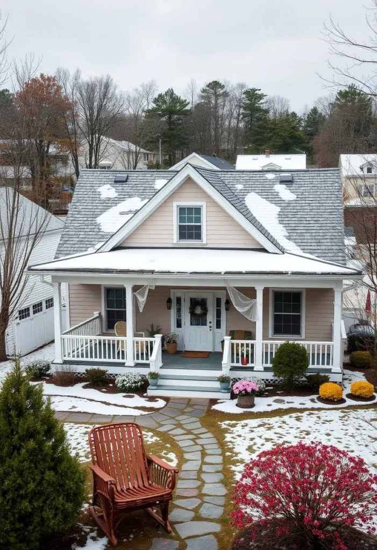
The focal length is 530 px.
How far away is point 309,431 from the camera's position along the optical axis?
38.0ft

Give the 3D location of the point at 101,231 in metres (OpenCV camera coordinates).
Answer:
(-2.97, -1.49, 18.23)

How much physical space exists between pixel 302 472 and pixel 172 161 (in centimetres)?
6238

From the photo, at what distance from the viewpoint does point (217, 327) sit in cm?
1716

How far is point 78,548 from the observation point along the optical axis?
23.3ft

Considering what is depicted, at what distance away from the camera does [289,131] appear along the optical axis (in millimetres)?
62000

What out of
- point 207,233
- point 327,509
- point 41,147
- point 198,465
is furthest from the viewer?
point 41,147

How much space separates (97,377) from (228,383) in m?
3.73

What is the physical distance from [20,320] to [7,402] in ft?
43.7

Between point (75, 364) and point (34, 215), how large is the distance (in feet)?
29.0

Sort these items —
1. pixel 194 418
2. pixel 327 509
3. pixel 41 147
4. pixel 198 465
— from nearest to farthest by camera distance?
pixel 327 509 < pixel 198 465 < pixel 194 418 < pixel 41 147

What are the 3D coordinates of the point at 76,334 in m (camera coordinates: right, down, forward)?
(-3.51, 1.87, 16.58)

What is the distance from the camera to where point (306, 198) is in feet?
59.9

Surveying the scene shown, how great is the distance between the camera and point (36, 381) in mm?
16000

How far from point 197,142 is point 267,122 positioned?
33.2ft

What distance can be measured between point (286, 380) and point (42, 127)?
1364 centimetres

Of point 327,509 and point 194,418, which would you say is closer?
point 327,509

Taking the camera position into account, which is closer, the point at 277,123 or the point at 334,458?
the point at 334,458

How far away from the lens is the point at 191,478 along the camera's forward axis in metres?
9.45

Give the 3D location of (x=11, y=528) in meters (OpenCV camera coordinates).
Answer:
(-2.11, 3.02, 6.33)

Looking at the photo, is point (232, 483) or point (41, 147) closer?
point (232, 483)

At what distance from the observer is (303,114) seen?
77562 mm

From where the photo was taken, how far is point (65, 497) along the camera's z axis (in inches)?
269
